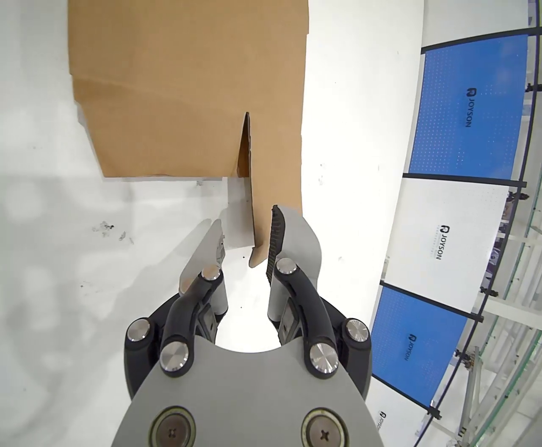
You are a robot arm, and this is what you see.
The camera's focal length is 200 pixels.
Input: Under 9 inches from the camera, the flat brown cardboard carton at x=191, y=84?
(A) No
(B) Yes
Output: (B)
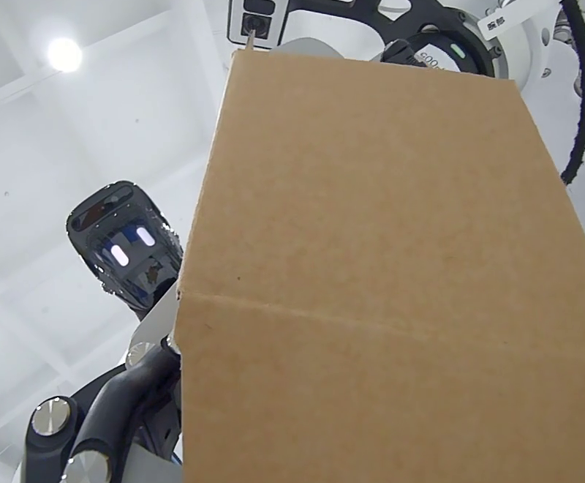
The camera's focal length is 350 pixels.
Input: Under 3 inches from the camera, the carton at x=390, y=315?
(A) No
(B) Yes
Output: (B)
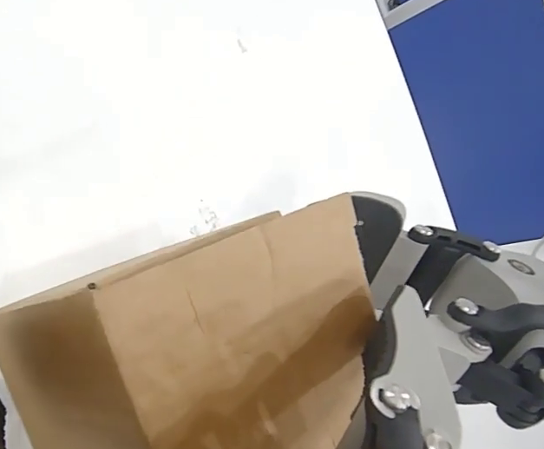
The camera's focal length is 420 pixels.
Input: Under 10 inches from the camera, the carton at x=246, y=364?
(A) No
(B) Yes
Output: (B)
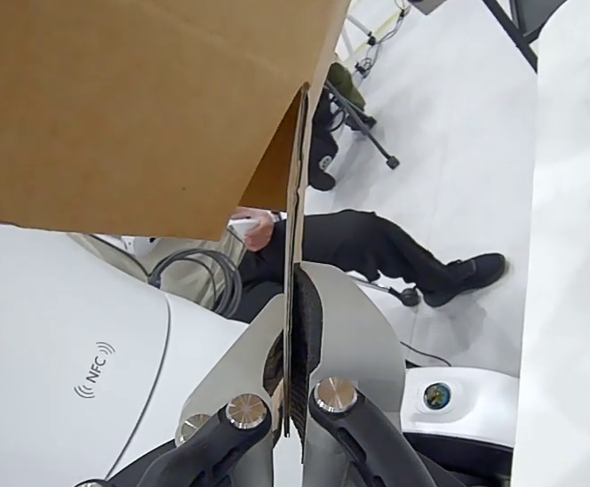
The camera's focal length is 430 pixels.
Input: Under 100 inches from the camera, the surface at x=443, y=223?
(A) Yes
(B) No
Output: (A)
